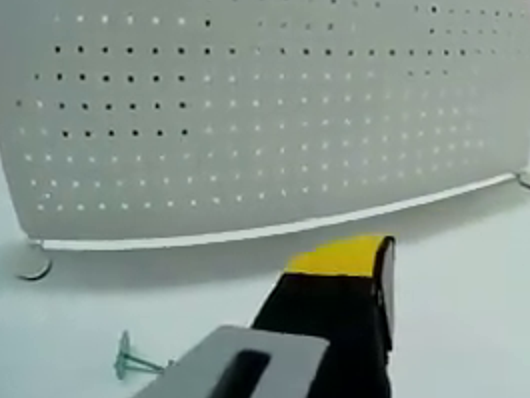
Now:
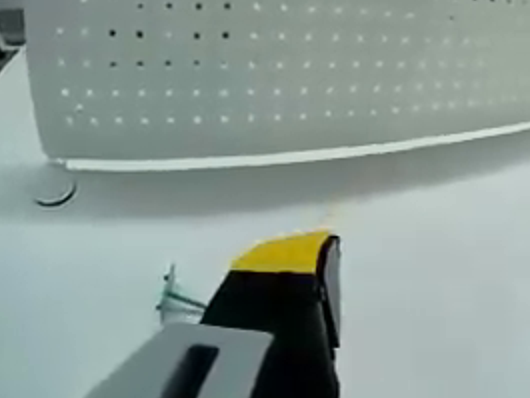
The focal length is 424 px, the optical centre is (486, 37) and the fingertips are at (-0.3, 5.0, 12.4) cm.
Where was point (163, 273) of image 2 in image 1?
[119, 339]
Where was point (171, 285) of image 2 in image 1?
[126, 348]
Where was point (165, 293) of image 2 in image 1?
[122, 355]
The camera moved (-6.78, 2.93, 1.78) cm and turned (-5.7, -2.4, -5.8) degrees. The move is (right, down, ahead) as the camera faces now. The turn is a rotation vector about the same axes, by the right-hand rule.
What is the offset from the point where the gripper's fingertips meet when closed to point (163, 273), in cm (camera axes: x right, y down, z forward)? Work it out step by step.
Same point in image 1: (119, 339)
Lens distortion: too large to triangulate
Depth ≈ 18.6 cm
Right of the camera ≈ -21.4 cm
Down from the camera ≈ 15.7 cm
Offset = (right, down, depth) - fingertips = (-21.4, 15.7, 18.6) - (-0.3, 5.0, 12.4) = (-21.1, 10.7, 6.2) cm
Would the fingertips close on that exact spot? no
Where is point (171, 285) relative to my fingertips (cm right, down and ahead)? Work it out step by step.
Same point in image 1: (126, 348)
Lens distortion: too large to triangulate
Depth ≈ 16.8 cm
Right of the camera ≈ -19.0 cm
Down from the camera ≈ 14.9 cm
Offset = (right, down, depth) - fingertips = (-19.0, 14.9, 16.8) - (-0.3, 5.0, 12.4) = (-18.7, 9.9, 4.4) cm
Would the fingertips close on that exact spot? no
